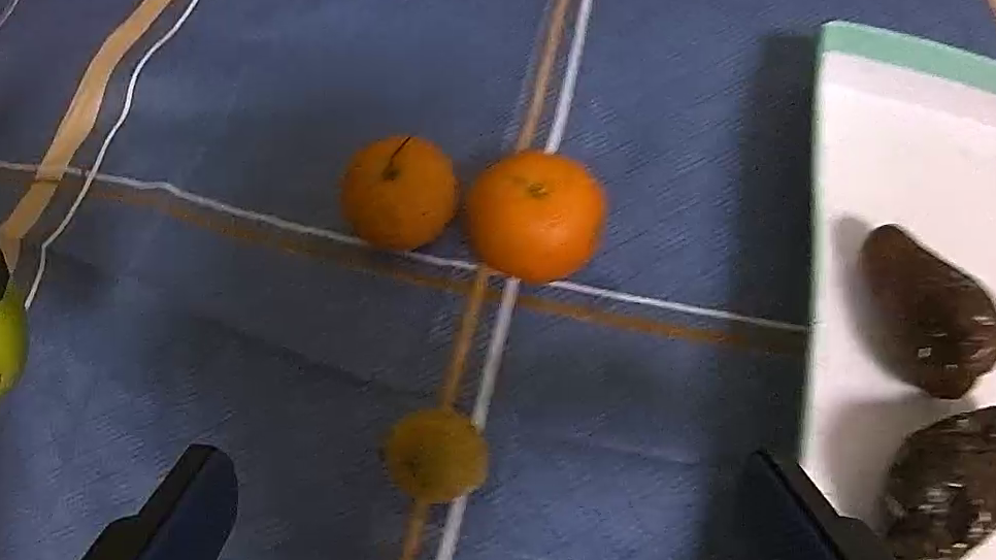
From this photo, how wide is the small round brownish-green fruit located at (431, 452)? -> Approximately 2.5 centimeters.
